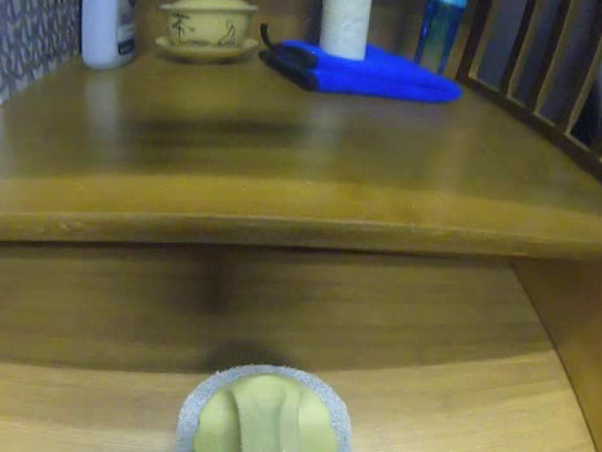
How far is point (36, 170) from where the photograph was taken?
152 mm

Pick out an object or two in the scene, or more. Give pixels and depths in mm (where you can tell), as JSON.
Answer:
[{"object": "brush", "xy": [266, 429]}, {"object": "countertop", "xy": [207, 170], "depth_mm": 167}]

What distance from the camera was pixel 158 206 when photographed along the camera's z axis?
0.140m

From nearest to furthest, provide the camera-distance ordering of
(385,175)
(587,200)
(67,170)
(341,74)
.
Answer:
1. (67,170)
2. (385,175)
3. (587,200)
4. (341,74)

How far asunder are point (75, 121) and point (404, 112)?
21.3 cm

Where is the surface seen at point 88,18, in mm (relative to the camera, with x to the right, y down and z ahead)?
(-151, -188, 254)

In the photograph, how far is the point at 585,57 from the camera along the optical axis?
0.270 m

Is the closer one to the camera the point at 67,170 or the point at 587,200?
the point at 67,170

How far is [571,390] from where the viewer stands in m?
0.244

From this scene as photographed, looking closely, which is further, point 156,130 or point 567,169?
point 567,169

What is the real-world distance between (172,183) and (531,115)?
34.7 centimetres

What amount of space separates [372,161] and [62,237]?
5.58 inches

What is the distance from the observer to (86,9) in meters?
0.249

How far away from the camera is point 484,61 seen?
43.1 cm

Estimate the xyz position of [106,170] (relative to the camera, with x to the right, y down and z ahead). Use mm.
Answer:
(-77, -28, 157)

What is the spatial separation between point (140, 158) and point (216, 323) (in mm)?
126

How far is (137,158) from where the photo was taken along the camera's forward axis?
16.9 centimetres

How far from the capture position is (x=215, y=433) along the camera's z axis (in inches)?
5.40
